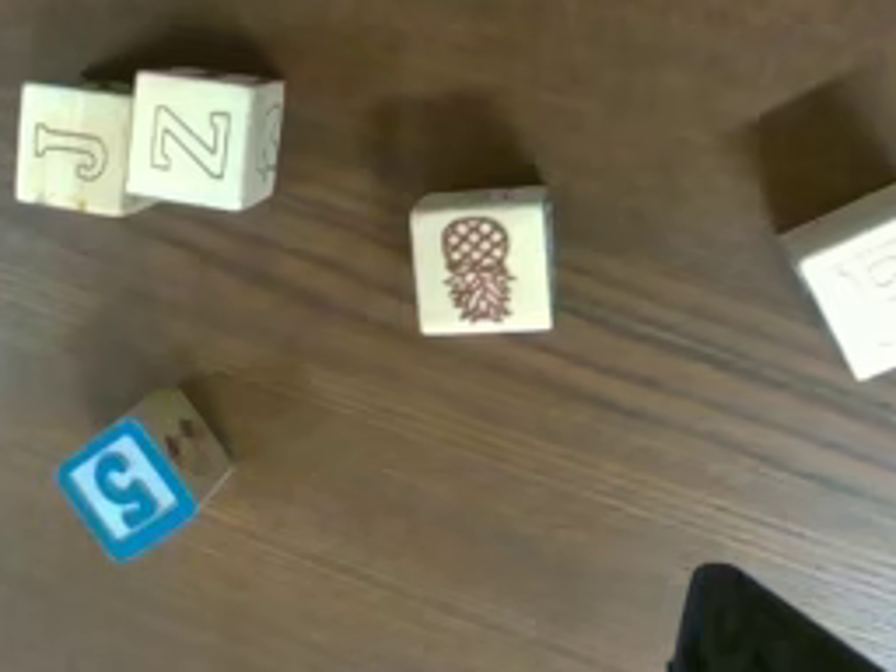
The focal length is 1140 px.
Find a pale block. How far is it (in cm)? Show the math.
Pixel: (208, 117)
Endpoints: (134, 134), (277, 146)
Span in the image = sqrt((277 - 134)**2 + (146 - 134)**2) = 144 px
Real span ~ 3.5 cm
Depth = focal length * real span / span in the image = 1140 * 3.5 / 144 = 27.7 cm
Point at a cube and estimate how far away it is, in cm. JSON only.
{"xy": [883, 260], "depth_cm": 23.6}
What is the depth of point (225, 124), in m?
0.269
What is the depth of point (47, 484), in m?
0.331
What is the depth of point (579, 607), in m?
0.297
